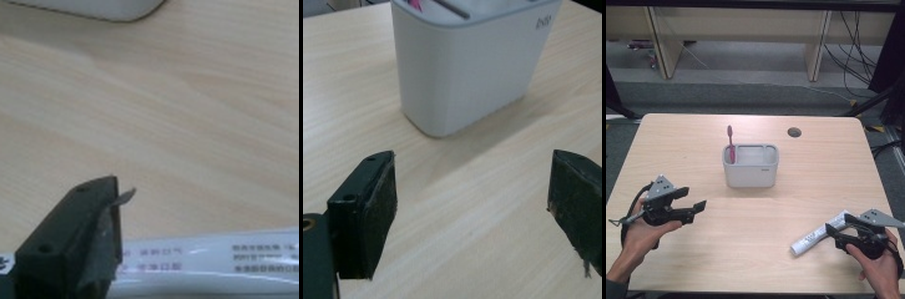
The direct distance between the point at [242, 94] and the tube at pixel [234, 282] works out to 11.8 cm.
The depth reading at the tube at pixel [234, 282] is 12.6 cm.
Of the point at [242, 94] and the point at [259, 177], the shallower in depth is the point at [259, 177].
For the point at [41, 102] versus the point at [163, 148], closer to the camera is the point at [163, 148].
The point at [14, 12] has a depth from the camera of 32.9 cm.
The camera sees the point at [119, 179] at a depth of 19.8 cm.
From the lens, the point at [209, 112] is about 21.5 cm away.
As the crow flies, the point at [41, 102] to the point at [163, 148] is 8.6 cm.
